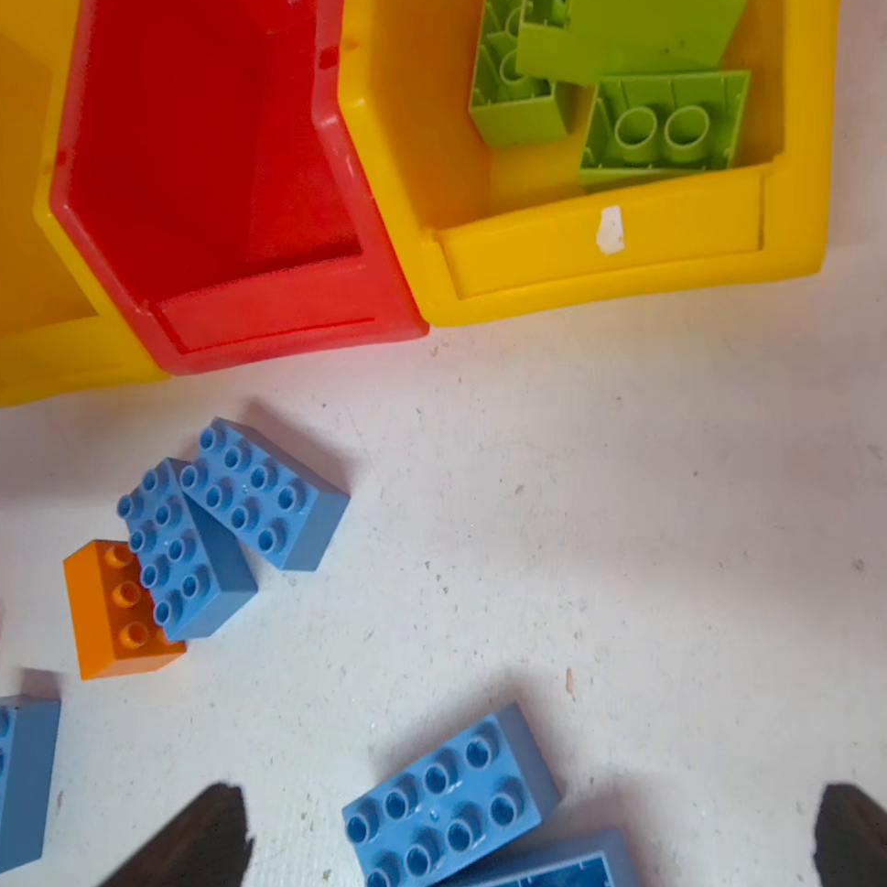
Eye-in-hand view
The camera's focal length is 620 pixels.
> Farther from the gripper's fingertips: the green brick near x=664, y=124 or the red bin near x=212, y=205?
The red bin
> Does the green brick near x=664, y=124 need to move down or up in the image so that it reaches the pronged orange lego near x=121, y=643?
Down
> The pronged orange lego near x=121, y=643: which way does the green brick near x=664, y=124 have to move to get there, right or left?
Left
